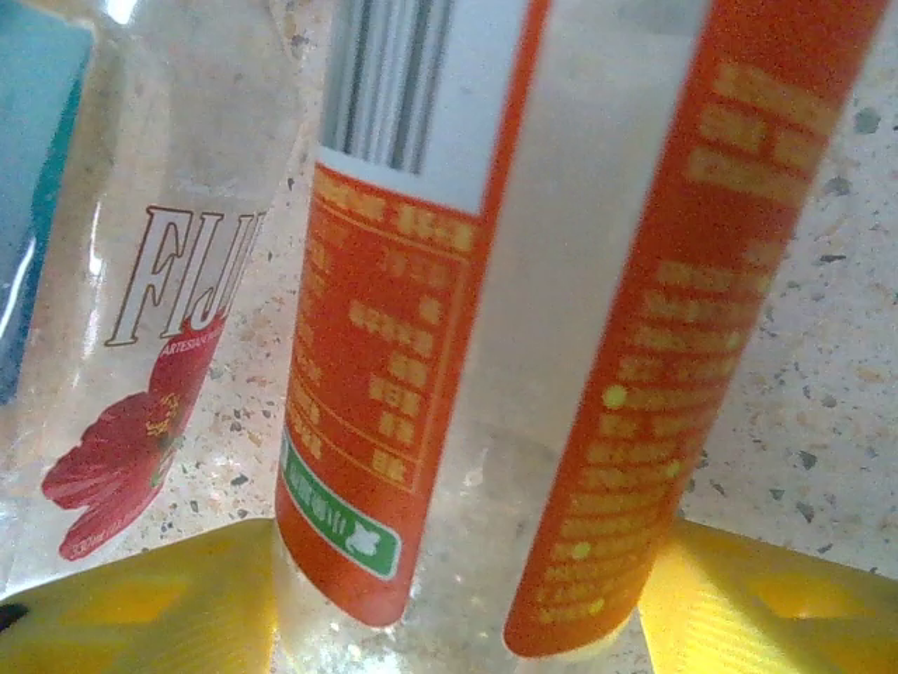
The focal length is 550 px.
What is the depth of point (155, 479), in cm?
11.8
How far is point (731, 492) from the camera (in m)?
0.102
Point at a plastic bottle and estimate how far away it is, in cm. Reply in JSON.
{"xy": [522, 118], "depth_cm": 4.7}
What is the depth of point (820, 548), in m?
0.099
